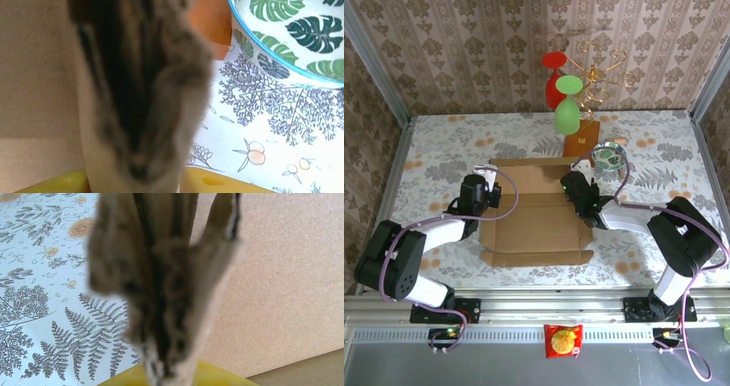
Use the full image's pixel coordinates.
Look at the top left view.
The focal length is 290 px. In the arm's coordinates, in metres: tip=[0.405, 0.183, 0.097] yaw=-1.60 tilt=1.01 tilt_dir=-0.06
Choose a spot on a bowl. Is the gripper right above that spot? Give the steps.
Bowl: pixel (310, 5)
Going straight down, the gripper lands at: (137, 183)
Error right in the image ≈ 0.142 m
Error up in the image ≈ 0.145 m
Image right, in the arm's axes = (cos(yaw), sin(yaw)) = (cos(-1.60), sin(-1.60)) = (-0.029, -1.000)
Image up, in the arm's axes = (-sin(yaw), cos(yaw)) = (1.000, -0.029)
Move = error right × image right + error up × image up = 0.142 × (-0.029, -1.000) + 0.145 × (1.000, -0.029) = (0.141, -0.146) m
Target = tip + move = (0.405, 0.183) + (0.141, -0.146) = (0.546, 0.037) m
Distance to move = √(0.141² + (-0.146)²) = 0.203 m
Lined up (within 0.02 m)? 0.203 ≥ 0.02, so no
